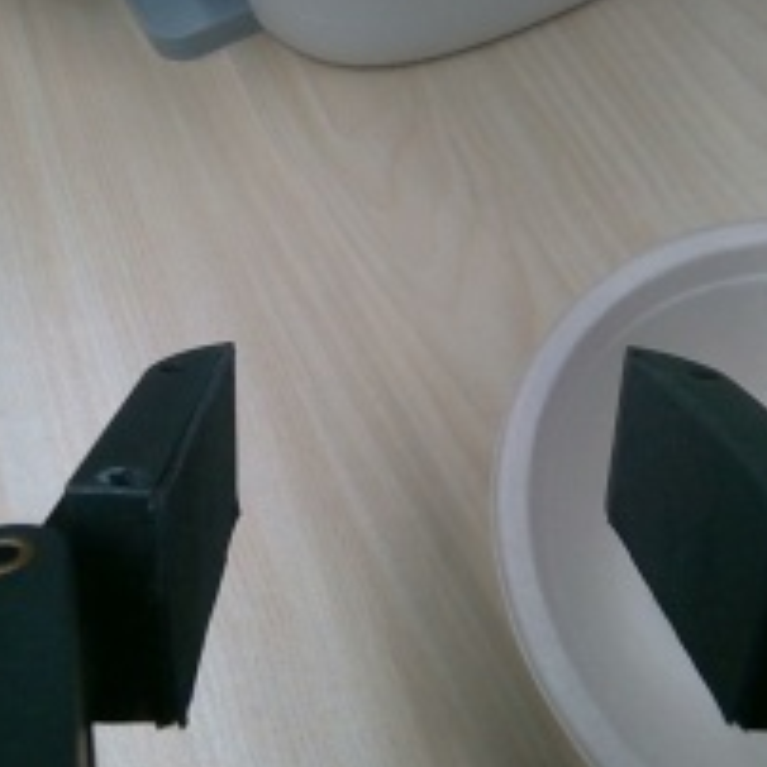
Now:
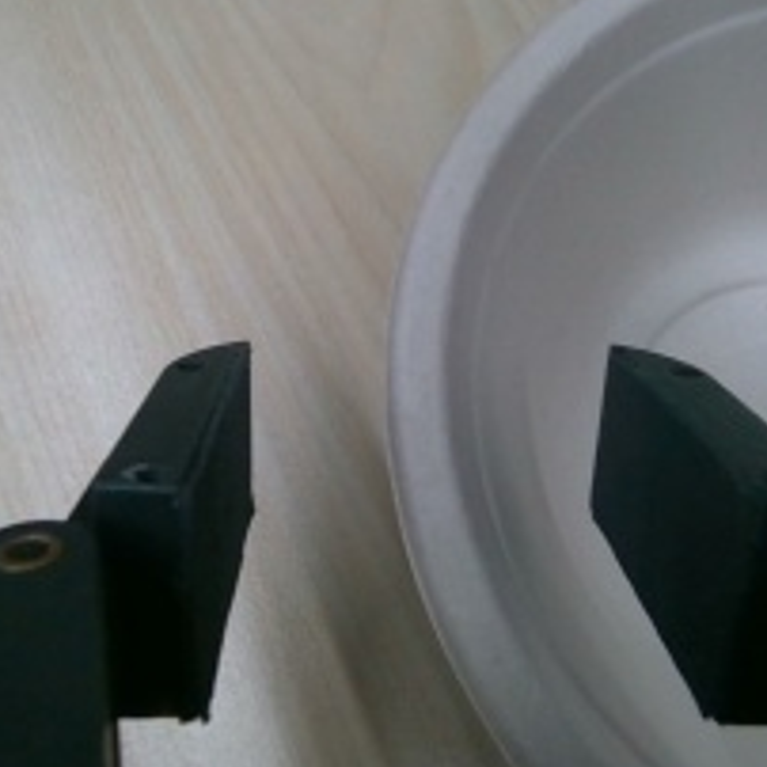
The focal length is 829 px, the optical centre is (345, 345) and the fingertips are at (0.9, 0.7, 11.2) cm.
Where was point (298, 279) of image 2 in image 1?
[410, 448]
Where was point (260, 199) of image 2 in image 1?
[379, 390]
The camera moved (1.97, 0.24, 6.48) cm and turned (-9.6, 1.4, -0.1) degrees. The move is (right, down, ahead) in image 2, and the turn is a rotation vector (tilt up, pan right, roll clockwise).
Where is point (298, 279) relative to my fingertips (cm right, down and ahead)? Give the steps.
Same point in image 1: (410, 448)
Lens distortion: small
Without the rotation = (410, 448) rotated by (9.6, -1.4, 0.1) degrees = (389, 309)
Shift in x = 389 - 298 = 91 px
Pixels from centre = 389 - 345 = 44 px
Depth = (focal length × move right - pixels from centre × move ahead) / shift = (829 × 1.97 - 44 × 6.48) / 91 = (1633.13 - 285.12) / 91 = 1348.01 / 91 = 14.8 cm
Right of the camera = (x - centre x) × depth / focal length = (298 - 345) × 14.8 / 829 = -0.8 cm
Down from the camera = (y - centre y) × depth / focal length = (279 - 345) × 14.8 / 829 = -1.2 cm
Offset = (right, down, depth) - fingertips = (-0.8, -1.2, 14.8) - (0.9, 0.7, 11.2) = (-1.7, -1.9, 3.6) cm
Between the fingers? no
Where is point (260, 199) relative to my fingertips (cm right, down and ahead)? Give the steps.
Same point in image 1: (379, 390)
Lens distortion: small
Without the rotation = (379, 390) rotated by (9.6, -1.4, 0.1) degrees = (359, 251)
Shift in x = 359 - 260 = 99 px
Pixels from centre = 359 - 345 = 14 px
Depth = (focal length × move right - pixels from centre × move ahead) / shift = (829 × 1.97 - 14 × 6.48) / 99 = (1633.13 - 90.72) / 99 = 1542.41 / 99 = 15.6 cm
Right of the camera = (x - centre x) × depth / focal length = (260 - 345) × 15.6 / 829 = -1.6 cm
Down from the camera = (y - centre y) × depth / focal length = (199 - 345) × 15.6 / 829 = -2.7 cm
Offset = (right, down, depth) - fingertips = (-1.6, -2.7, 15.6) - (0.9, 0.7, 11.2) = (-2.5, -3.4, 4.4) cm
Between the fingers? no
